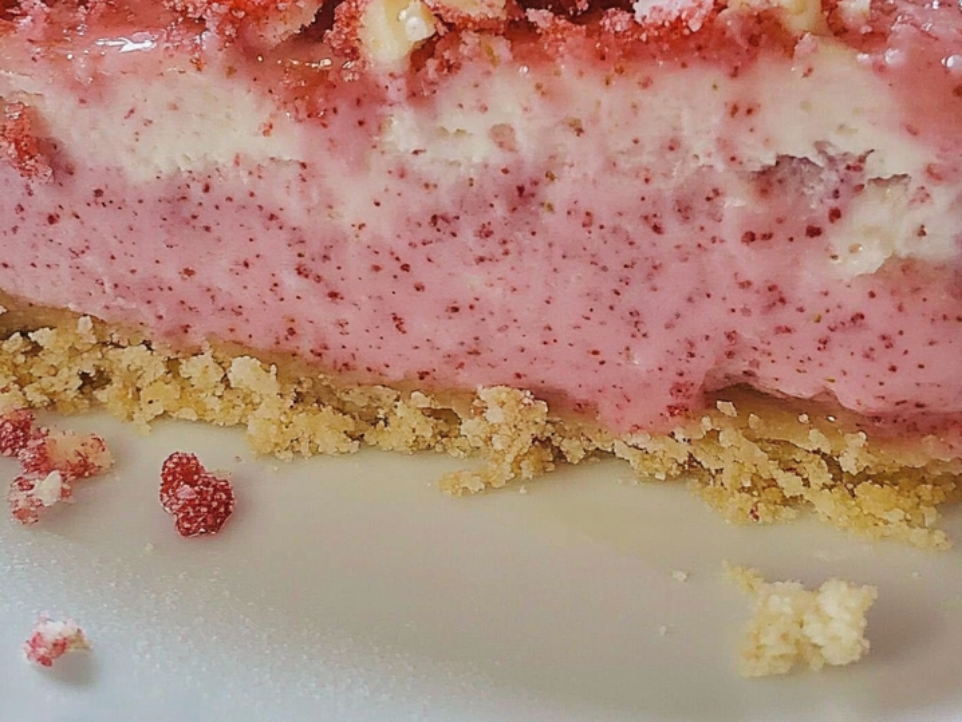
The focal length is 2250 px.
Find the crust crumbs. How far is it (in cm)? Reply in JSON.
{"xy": [800, 623], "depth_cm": 19.7}
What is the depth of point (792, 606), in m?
0.198
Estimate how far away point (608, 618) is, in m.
0.203
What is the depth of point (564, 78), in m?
0.207
